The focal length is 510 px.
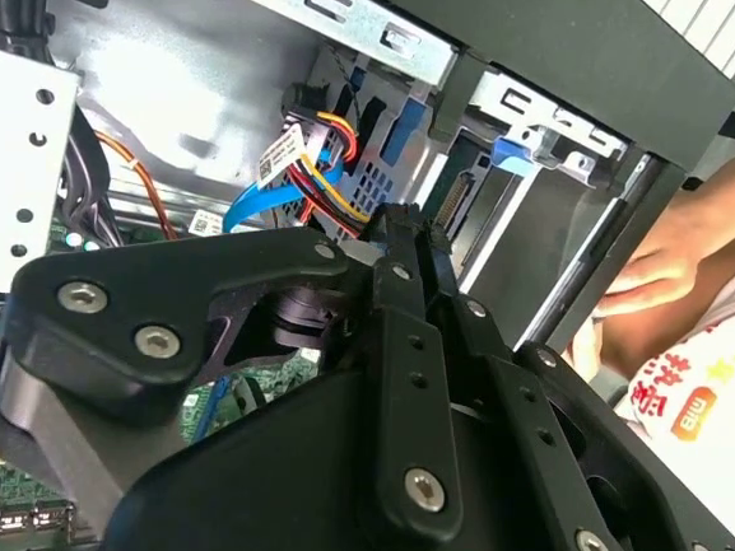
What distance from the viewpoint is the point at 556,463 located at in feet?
0.255

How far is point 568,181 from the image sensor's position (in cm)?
23.4

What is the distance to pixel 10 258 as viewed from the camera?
126 millimetres

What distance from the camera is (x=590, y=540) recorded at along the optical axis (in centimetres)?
6.6

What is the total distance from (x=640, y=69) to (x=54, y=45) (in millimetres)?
251

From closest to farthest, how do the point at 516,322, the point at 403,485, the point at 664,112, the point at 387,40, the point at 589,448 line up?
1. the point at 403,485
2. the point at 589,448
3. the point at 387,40
4. the point at 664,112
5. the point at 516,322

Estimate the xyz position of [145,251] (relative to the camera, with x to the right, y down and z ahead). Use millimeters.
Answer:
(-37, -4, 84)

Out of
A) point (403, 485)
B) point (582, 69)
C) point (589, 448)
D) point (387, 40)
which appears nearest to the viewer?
point (403, 485)

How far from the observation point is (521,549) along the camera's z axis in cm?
6.9

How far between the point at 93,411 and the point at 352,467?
0.035 meters

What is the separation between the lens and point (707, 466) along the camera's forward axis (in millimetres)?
680

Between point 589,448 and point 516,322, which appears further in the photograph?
point 516,322

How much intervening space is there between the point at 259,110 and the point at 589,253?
0.642 ft

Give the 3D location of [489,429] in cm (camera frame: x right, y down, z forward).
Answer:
(2.2, 2.7, 9.0)

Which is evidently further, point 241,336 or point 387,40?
point 387,40

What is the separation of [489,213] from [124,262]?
152mm

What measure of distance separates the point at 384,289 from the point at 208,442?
2.10 inches

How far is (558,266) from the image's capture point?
0.227 metres

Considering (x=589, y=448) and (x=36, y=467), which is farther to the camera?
(x=589, y=448)

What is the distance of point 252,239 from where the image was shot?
0.103 meters

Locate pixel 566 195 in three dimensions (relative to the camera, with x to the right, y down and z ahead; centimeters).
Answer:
(9.2, -3.7, 23.4)

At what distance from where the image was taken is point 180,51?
0.260 metres

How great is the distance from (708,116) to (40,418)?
0.232m
